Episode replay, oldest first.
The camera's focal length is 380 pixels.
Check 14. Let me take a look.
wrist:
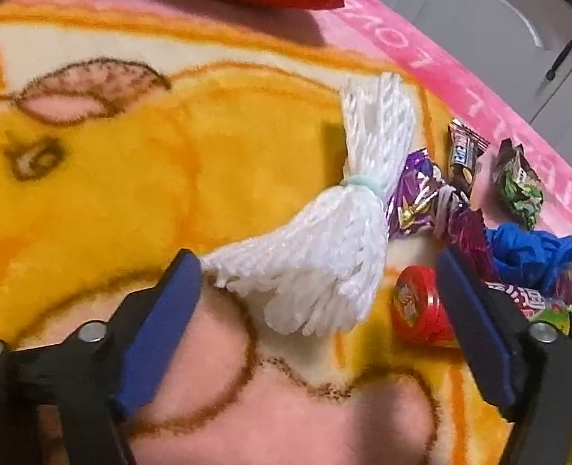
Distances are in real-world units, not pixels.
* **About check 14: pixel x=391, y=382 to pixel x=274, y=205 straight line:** 89 millimeters
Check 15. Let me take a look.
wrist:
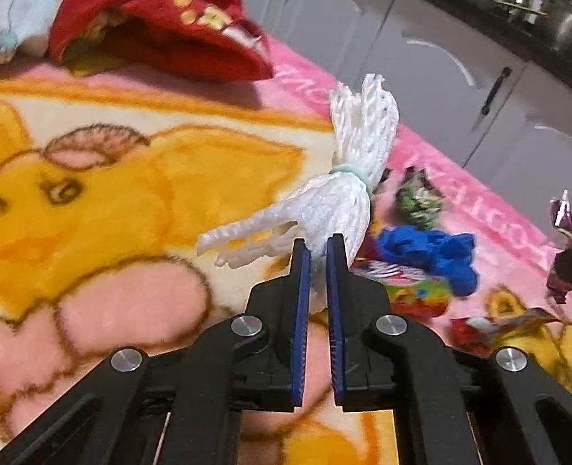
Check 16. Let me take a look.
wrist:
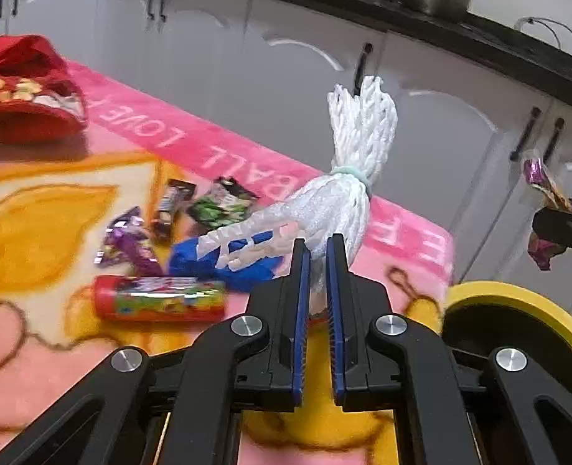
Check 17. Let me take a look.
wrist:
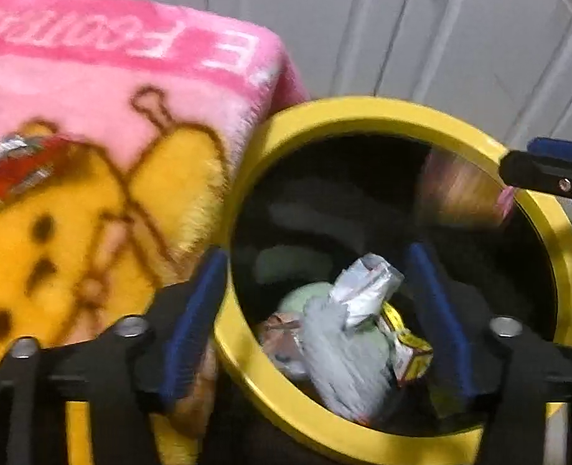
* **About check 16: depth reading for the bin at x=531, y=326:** 409 millimeters
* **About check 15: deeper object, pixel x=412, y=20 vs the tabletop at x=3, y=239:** pixel x=412, y=20
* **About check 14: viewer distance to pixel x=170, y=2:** 235 millimeters
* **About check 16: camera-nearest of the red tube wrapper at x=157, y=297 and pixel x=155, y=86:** the red tube wrapper at x=157, y=297
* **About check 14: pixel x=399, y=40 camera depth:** 326 millimeters
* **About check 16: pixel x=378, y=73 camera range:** 786 millimeters
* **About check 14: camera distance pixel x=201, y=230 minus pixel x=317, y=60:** -100 millimeters
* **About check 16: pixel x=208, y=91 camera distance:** 1103 millimeters
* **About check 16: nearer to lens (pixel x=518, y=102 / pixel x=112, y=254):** pixel x=112, y=254
